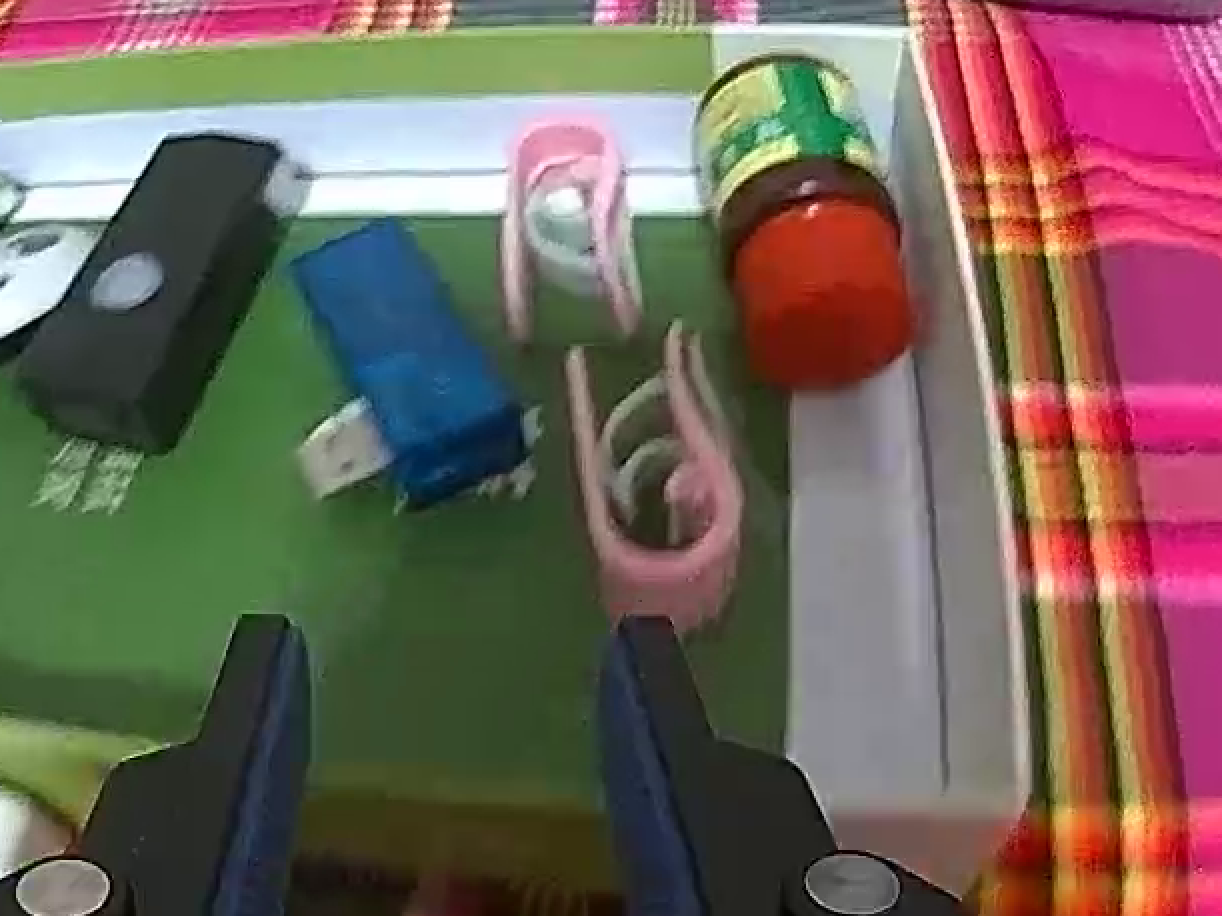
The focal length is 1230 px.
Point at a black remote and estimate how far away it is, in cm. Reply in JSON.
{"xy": [163, 285], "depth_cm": 21.1}
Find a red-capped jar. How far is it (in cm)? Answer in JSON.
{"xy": [803, 195], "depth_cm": 18.8}
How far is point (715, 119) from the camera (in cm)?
21.2
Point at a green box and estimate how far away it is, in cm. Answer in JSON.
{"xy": [253, 65], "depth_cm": 23.8}
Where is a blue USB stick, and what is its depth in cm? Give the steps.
Pixel: (413, 365)
Edge pixels: (345, 394), (474, 335)
Size in the image = √((474 − 345)² + (394 − 335)²) = 142 px
Actual size ≈ 2.3 cm
Distance from the camera = focal length × actual size ÷ size in the image = 1230 × 2.3 ÷ 142 = 19.9 cm
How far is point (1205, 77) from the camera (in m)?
0.243
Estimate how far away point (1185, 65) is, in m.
0.246
